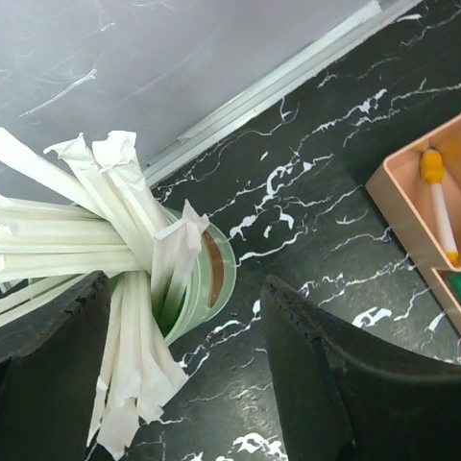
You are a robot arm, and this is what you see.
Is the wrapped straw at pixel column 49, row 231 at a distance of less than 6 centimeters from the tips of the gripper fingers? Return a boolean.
False
